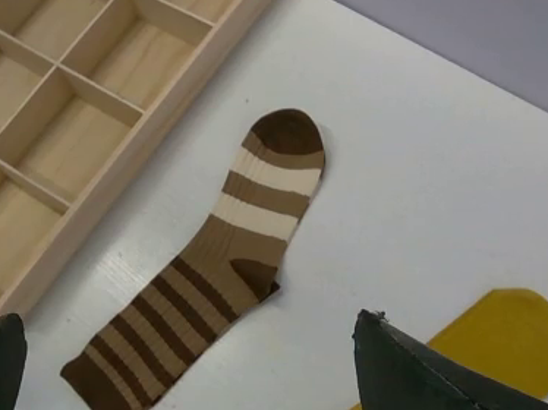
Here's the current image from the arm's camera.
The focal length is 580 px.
Prompt: After spinning the image half a turn, is the yellow fabric at pixel 515,340 on the left-hand side? Return JSON.
Response: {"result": "yes"}

Prompt: To tow the yellow fabric at pixel 515,340 further from the centre of the photo, which side of it should the rope be tied to, left or right? Return JSON.
Response: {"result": "right"}

